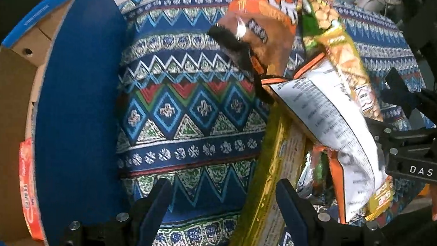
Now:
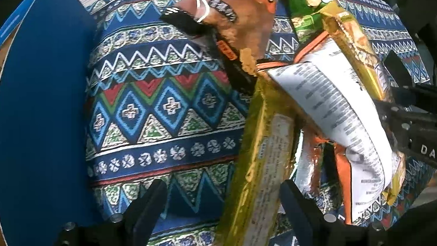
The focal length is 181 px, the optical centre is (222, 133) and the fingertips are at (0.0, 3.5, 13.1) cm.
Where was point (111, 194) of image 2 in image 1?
[144, 184]
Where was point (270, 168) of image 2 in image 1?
[287, 165]
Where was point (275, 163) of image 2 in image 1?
[291, 161]
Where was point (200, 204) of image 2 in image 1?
[225, 195]
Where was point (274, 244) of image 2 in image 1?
[285, 233]
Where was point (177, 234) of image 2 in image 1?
[204, 221]
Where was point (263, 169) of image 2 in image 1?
[283, 165]
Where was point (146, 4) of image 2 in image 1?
[177, 11]
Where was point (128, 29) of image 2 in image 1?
[162, 34]
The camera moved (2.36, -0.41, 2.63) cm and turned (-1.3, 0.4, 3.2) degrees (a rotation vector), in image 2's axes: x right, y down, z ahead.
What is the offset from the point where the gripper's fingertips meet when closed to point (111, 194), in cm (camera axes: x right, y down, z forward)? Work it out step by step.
Same point in image 1: (144, 184)
Lens distortion: too large to triangulate
Depth by eye ≈ 12.5 cm
Right of the camera ≈ -9.4 cm
Down from the camera ≈ 5.1 cm
From the fingertips = (right, down, depth) - fingertips = (-9.4, 5.1, 12.5) - (0.0, 3.5, 13.1) = (-9.4, 1.6, -0.6) cm
If I closed now, would that point be between the fingertips? no
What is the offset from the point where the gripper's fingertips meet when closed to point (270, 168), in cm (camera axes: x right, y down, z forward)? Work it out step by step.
Same point in image 1: (287, 165)
Lens distortion: too large to triangulate
Depth by eye ≈ 12.1 cm
Right of the camera ≈ 3.3 cm
Down from the camera ≈ 2.5 cm
From the fingertips = (right, down, depth) - fingertips = (3.3, 2.5, 12.1) - (0.0, 3.5, 13.1) = (3.3, -1.0, -1.0) cm
If I closed now, would that point be between the fingertips? maybe
